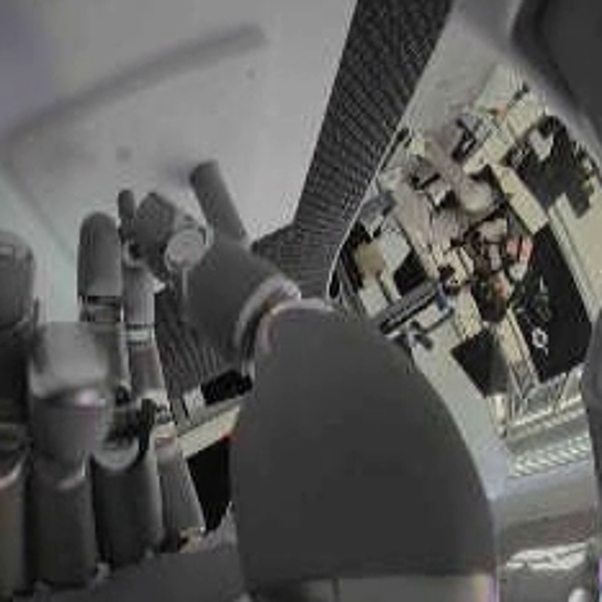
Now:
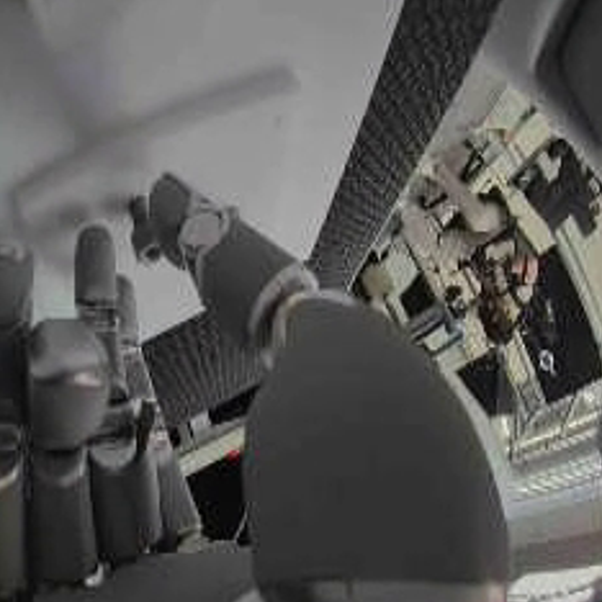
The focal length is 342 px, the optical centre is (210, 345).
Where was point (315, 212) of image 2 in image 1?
[295, 170]
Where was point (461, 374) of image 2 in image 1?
[455, 353]
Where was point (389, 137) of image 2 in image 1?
[365, 98]
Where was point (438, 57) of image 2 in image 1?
[408, 21]
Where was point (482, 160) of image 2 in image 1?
[474, 140]
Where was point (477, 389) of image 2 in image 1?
[471, 368]
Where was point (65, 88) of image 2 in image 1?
[55, 45]
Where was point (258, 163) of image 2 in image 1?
[234, 116]
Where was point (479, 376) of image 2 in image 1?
[473, 355]
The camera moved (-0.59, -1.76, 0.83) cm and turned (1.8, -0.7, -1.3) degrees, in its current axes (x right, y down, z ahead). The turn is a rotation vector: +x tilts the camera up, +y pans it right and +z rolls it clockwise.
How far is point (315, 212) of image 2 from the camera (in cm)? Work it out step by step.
In image 1: (295, 170)
Lens distortion: too large to triangulate
Estimated depth ~ 21.4 cm
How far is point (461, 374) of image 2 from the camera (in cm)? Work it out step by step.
In image 1: (455, 353)
Lens distortion: too large to triangulate
Estimated depth ~ 237.1 cm
